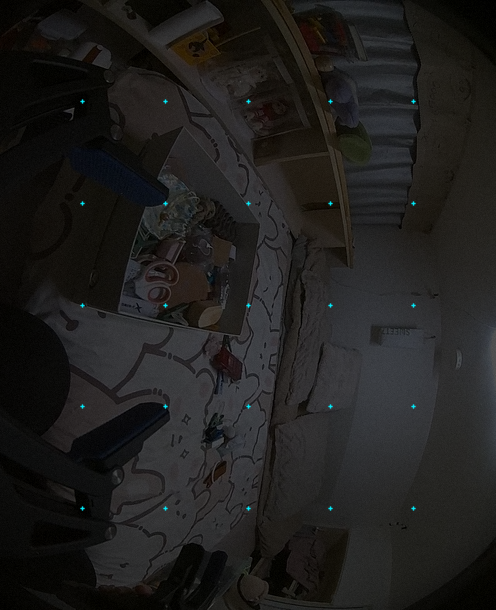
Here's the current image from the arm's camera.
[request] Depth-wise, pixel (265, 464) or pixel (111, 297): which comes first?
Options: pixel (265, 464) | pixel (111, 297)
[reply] pixel (111, 297)
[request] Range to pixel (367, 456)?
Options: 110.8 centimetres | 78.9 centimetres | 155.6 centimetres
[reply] 110.8 centimetres
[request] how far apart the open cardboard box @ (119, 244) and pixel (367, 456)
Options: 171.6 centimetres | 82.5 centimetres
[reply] 171.6 centimetres
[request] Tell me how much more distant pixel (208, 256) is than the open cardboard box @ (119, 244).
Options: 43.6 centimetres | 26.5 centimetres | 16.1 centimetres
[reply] 16.1 centimetres
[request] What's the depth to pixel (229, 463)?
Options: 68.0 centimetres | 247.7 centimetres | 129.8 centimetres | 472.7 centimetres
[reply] 68.0 centimetres
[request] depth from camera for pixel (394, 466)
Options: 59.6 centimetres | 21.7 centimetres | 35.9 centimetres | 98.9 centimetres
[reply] 98.9 centimetres
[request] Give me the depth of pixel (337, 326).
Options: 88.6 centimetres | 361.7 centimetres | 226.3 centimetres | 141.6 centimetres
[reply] 141.6 centimetres
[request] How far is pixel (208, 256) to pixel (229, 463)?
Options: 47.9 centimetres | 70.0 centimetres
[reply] 70.0 centimetres
